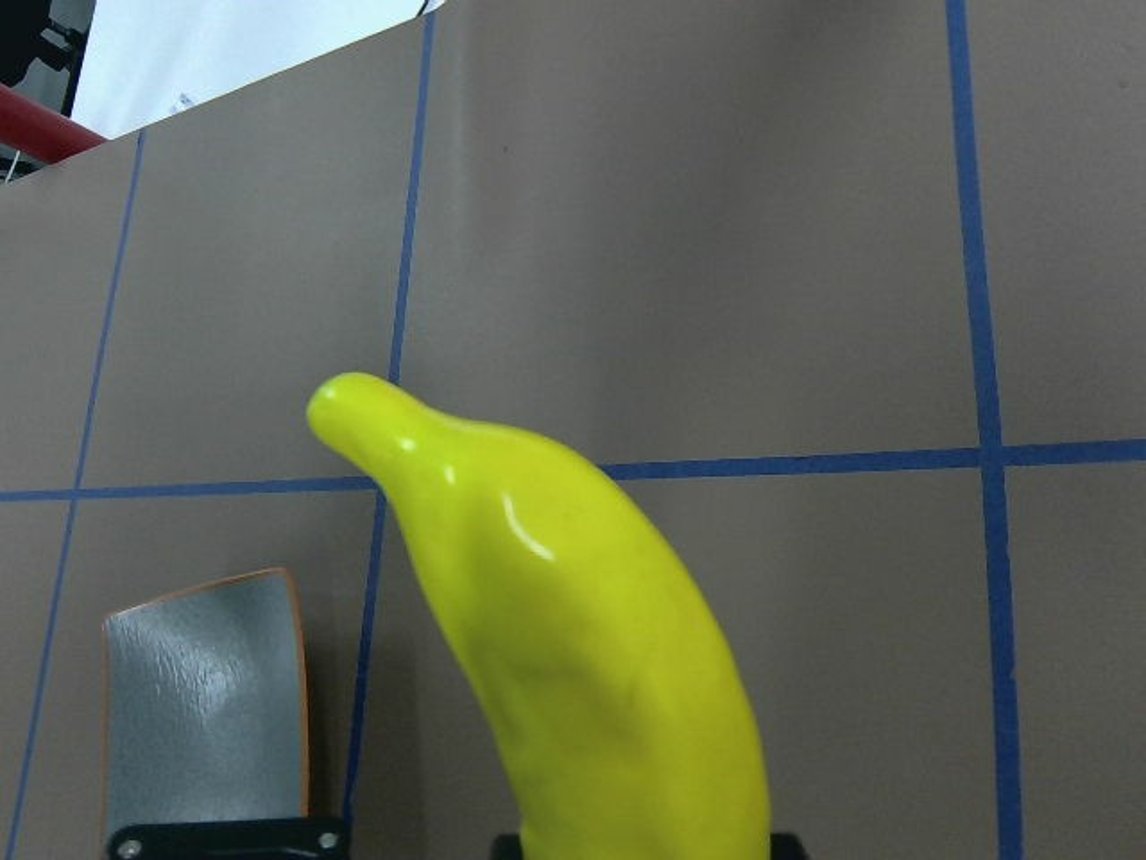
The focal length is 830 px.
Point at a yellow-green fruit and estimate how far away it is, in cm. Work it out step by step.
Pixel: (582, 635)
Endpoints: (461, 662), (676, 555)
Span in pixels = √((676 − 461)² + (662 − 555)²) = 240 px
Actual span ≈ 3.6 cm
Depth = focal length × actual span ÷ span in pixels = 830 × 3.6 ÷ 240 = 12.4 cm
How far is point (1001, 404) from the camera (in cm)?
41.6
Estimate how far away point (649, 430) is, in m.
0.52
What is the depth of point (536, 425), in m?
0.57
